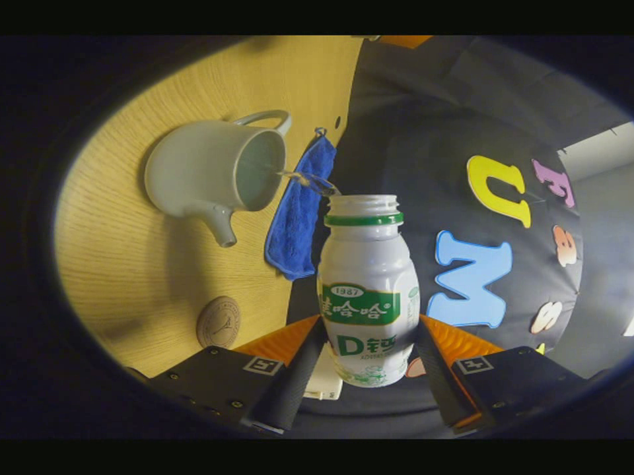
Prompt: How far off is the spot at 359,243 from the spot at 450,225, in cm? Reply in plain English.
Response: The vector from the spot at 450,225 to the spot at 359,243 has a length of 50.3 centimetres.

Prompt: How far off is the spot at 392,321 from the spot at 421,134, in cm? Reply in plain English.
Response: The vector from the spot at 421,134 to the spot at 392,321 has a length of 59.9 centimetres.

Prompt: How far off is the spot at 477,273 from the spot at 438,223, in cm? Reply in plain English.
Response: The vector from the spot at 438,223 to the spot at 477,273 has a length of 21.9 centimetres.

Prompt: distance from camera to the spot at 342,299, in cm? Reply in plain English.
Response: In camera coordinates, the spot at 342,299 has a depth of 9.7 centimetres.

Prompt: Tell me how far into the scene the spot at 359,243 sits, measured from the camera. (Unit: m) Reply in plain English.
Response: The range from the camera to the spot at 359,243 is 0.095 metres.

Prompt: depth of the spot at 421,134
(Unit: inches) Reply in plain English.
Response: The spot at 421,134 lies at roughly 17.8 inches from the camera.

